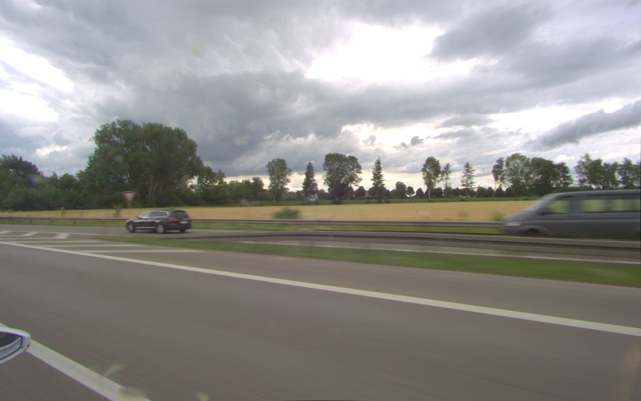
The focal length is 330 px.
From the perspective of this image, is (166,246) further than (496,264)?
Yes

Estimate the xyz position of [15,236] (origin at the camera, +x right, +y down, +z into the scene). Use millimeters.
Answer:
(-16720, 1588, 17936)

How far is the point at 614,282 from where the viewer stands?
6.26 m

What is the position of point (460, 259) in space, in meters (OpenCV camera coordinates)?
(3.81, 1.38, 8.96)

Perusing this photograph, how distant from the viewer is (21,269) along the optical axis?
8.16 meters

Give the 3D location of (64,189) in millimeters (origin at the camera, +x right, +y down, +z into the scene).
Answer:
(-59422, -3754, 75860)

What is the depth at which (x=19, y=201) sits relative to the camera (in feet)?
228

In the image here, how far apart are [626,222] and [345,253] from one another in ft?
27.9

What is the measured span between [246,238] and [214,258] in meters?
2.15

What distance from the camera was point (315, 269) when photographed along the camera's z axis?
810 centimetres

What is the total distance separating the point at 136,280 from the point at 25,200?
87119mm

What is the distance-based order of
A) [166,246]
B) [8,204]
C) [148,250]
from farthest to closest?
[8,204] → [166,246] → [148,250]

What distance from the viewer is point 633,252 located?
6478 millimetres

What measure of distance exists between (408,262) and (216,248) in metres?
7.06

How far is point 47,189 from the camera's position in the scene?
76629 millimetres

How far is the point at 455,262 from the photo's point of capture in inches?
321

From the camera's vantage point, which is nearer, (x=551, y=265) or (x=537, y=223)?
(x=551, y=265)

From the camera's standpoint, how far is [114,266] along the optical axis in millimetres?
8631

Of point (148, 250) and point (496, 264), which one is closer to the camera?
point (496, 264)

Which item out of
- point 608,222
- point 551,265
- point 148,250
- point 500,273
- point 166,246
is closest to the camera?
point 500,273

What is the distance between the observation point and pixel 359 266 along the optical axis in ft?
27.5

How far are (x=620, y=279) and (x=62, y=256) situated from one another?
14.7 meters

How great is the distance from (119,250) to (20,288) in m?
5.64
